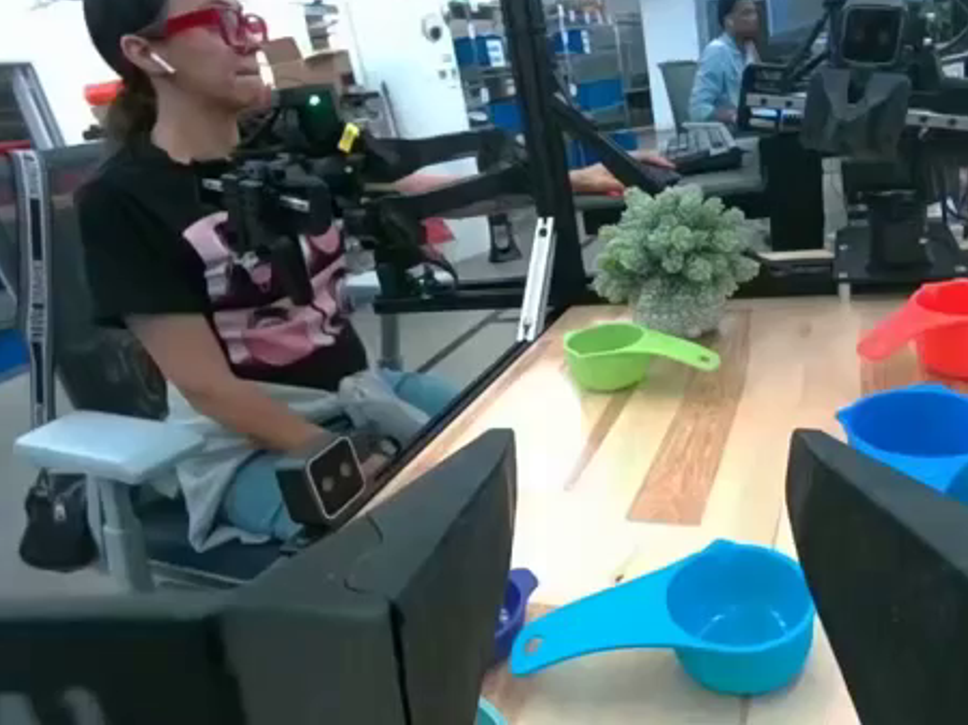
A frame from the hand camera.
What depth would a depth sensor at the camera report for the white potted plant @ <678, 263>, in metres? Return JSON.
Answer: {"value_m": 0.615}
What depth would a depth sensor at the camera report for the blue measuring cup @ <721, 607>, in metres? Return JSON.
Answer: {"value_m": 0.316}
will need to grip the white potted plant @ <678, 263>, how wide is it
I need it in metres. Return JSON.
Answer: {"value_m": 0.121}
